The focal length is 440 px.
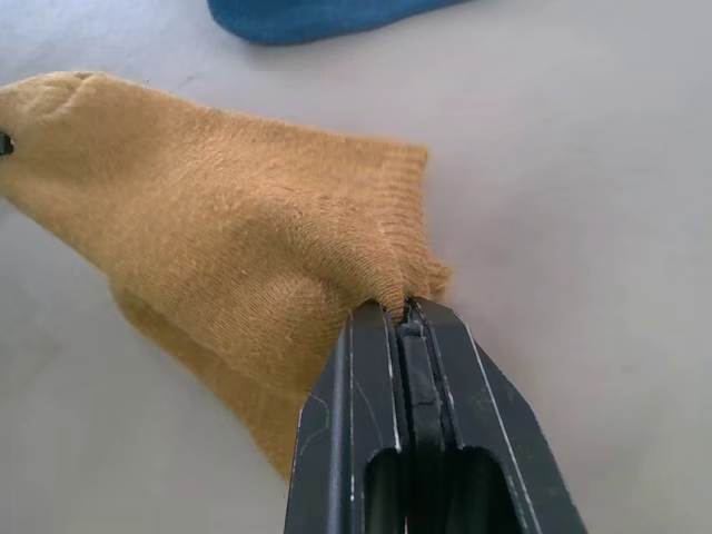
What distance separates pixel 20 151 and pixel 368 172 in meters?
0.124

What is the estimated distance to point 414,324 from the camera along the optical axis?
79mm

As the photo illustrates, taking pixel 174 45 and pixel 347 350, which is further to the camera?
pixel 174 45

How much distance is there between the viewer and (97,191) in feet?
0.483

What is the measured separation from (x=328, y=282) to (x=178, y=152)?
0.276 feet

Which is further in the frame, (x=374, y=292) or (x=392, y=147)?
(x=392, y=147)

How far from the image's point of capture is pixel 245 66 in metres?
0.243

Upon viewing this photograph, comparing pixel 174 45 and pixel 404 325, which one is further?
pixel 174 45

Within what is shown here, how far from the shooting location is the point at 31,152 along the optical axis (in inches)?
5.96

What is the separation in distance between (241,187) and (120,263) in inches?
1.70

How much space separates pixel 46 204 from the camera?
0.484 ft

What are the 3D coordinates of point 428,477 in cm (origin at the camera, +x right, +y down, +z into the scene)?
(1.1, 2.9, 6.0)

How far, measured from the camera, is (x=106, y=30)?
286mm

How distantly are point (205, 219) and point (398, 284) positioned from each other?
2.44 inches

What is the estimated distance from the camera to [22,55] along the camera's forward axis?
0.294 m

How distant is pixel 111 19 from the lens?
0.289 metres

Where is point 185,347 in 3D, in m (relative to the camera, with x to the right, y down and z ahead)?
(-0.052, 0.025, 0.136)

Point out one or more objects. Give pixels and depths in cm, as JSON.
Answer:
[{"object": "ribbed cuff", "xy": [403, 292], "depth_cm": 9.4}]
